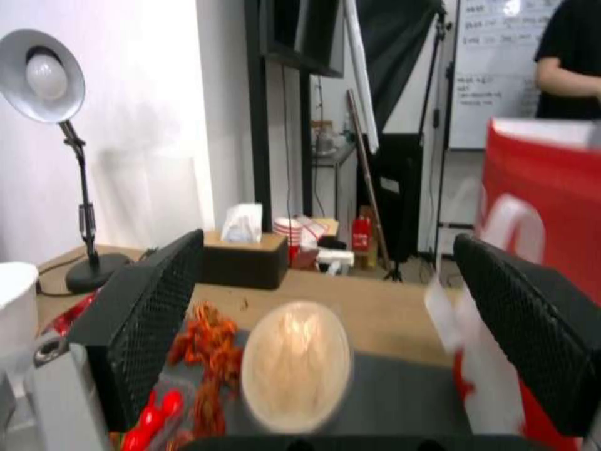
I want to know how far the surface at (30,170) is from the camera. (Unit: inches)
39.6
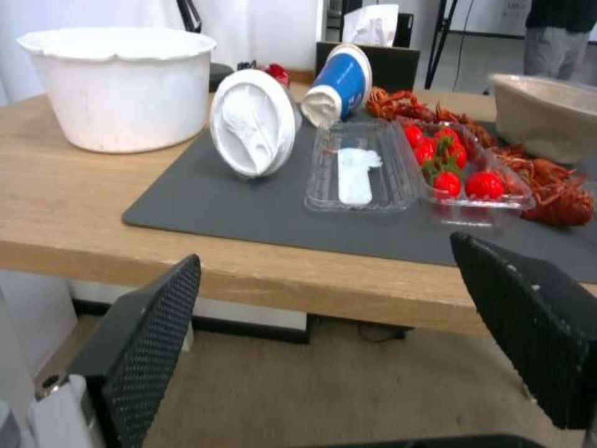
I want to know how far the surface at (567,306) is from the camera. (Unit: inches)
2.9
